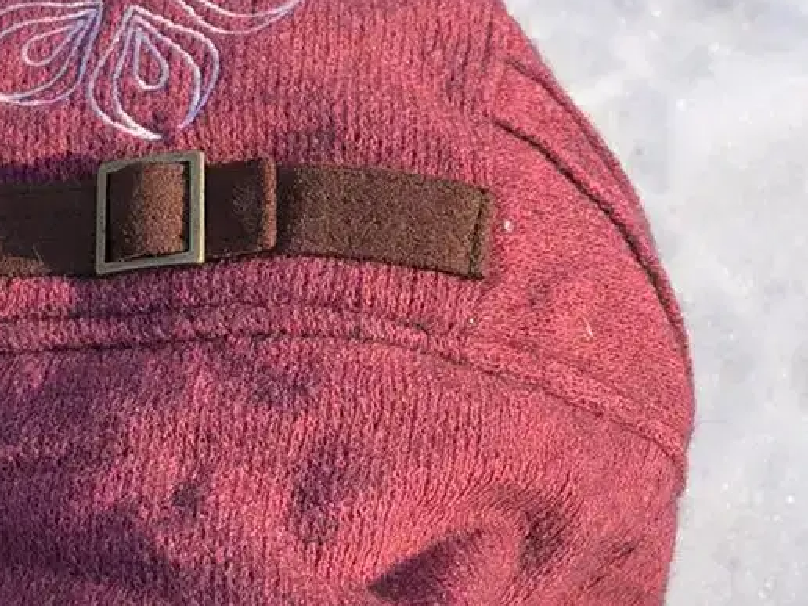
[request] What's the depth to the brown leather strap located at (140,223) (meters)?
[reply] 0.474 meters
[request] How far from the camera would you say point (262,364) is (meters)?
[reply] 0.466 meters
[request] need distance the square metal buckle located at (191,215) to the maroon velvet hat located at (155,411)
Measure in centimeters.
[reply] 3.6 centimeters
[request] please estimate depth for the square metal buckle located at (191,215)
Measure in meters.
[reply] 0.474 meters
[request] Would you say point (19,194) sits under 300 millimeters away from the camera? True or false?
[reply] false
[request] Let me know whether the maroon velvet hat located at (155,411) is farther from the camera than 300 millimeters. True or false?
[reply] true
